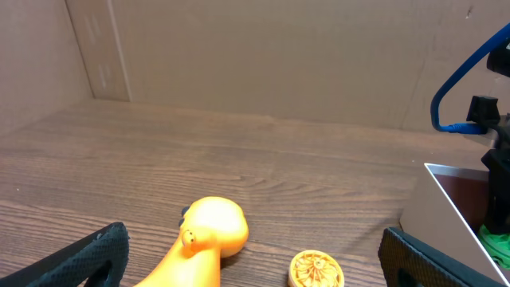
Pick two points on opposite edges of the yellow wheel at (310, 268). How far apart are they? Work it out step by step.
Actual size ~ 4.9 cm
Opposite edges: (289, 268), (340, 268)
Size in the image = 340 - 289 = 51 px
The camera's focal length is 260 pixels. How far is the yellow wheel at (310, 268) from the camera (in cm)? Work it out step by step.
Distance = focal length * actual size / size in the image = 260 * 4.9 / 51 = 25.0 cm
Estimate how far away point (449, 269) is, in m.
0.064
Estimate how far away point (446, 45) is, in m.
0.491
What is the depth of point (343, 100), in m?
0.573
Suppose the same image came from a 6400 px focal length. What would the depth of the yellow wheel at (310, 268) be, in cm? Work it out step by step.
Distance = focal length * actual size / size in the image = 6400 * 4.9 / 51 = 614.9 cm
